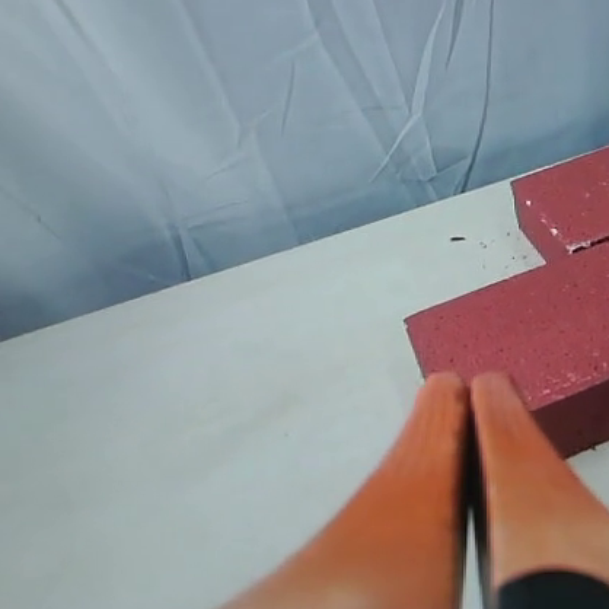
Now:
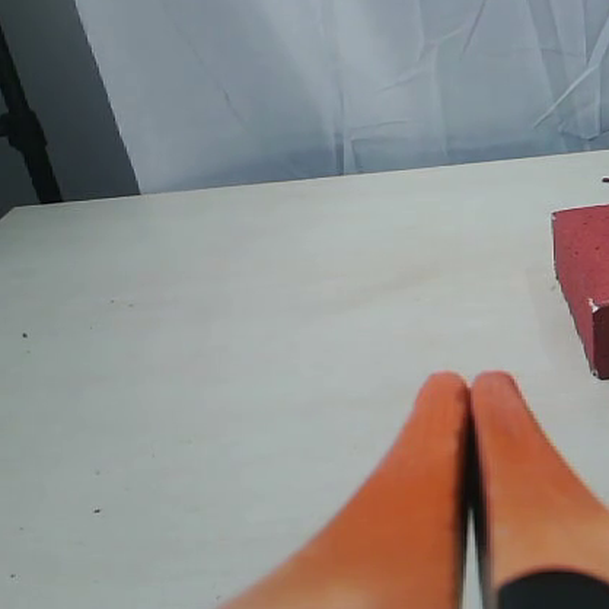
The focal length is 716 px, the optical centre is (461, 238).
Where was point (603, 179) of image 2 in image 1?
[451, 239]
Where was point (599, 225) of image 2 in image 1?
[450, 328]
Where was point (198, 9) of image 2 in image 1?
out of view
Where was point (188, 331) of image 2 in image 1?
[48, 534]
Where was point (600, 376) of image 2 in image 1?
hidden
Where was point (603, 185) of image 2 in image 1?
[452, 245]
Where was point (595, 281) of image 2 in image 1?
hidden
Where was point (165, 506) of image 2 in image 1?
out of view
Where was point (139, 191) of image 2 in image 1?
out of view
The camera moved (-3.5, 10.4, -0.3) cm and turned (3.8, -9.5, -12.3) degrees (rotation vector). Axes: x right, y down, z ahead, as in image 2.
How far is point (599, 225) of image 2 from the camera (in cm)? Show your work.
In image 1: (450, 328)
Lens distortion: small
Without the rotation = (450, 328) rotated by (-3.8, 9.5, 12.3) degrees = (545, 386)
Disparity in y = 386 - 225 = 161 px
Pixels from centre = 386 - 238 = 148 px
Depth = (focal length · move down - pixels from centre · move ahead) / disparity = (716 · 10.4 - 148 · (-0.3)) / 161 = (7446.4 - (-44.4)) / 161 = 7490.8 / 161 = 46.5 cm
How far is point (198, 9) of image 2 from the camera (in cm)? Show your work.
In image 1: out of view, so can't triangulate
Estimated depth ≈ 69.1 cm
